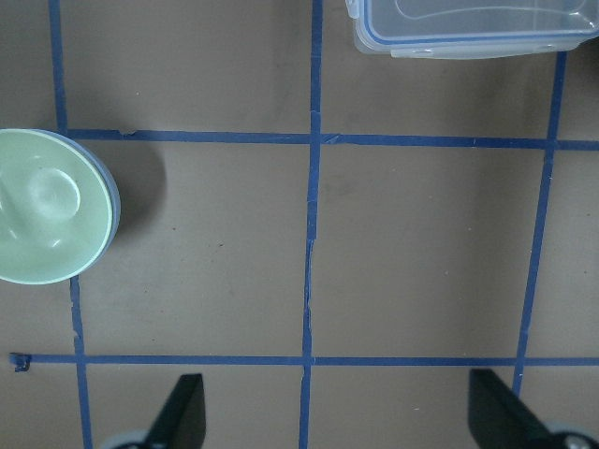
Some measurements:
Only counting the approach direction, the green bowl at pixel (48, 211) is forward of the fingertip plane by 11 inches.
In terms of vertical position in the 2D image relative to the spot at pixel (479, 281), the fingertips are further down.
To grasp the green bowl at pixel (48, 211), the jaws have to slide left.
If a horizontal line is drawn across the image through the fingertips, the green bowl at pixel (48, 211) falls above it.
